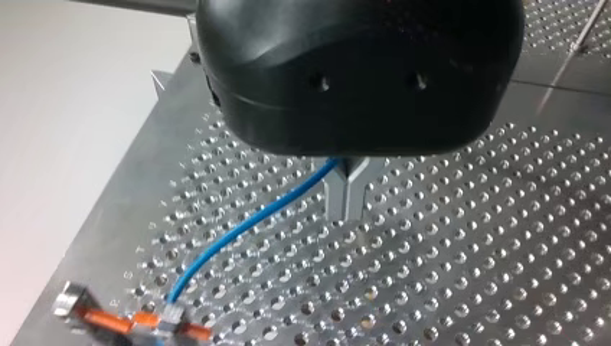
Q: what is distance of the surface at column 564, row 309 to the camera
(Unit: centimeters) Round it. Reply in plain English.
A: In this image, the depth of the surface at column 564, row 309 is roughly 30 centimeters.
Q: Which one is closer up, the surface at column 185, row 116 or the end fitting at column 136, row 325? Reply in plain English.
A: When the surface at column 185, row 116 and the end fitting at column 136, row 325 are compared by distance to the camera, the closer is the end fitting at column 136, row 325.
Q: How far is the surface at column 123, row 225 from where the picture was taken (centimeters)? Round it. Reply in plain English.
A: From where the picture was taken, the surface at column 123, row 225 is about 32 centimeters away.
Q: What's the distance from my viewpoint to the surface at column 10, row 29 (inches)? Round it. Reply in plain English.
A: The surface at column 10, row 29 appears at a camera distance of 22 inches.
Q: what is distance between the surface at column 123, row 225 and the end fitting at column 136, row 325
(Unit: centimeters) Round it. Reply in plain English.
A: As the crow flies, the surface at column 123, row 225 to the end fitting at column 136, row 325 is 23 centimeters.
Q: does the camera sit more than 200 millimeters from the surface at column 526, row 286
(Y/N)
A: Y
